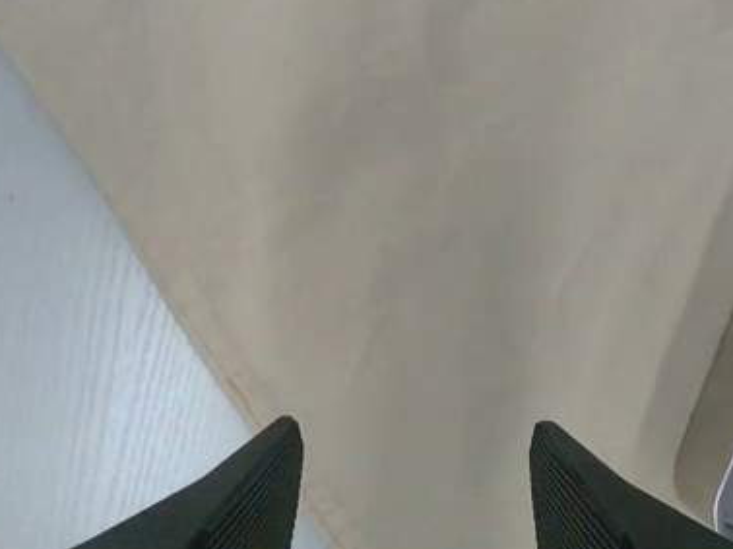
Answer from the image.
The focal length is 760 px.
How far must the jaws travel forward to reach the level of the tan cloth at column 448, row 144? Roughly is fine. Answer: 17 centimeters
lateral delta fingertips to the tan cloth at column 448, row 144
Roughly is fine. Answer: right: 1 centimeter
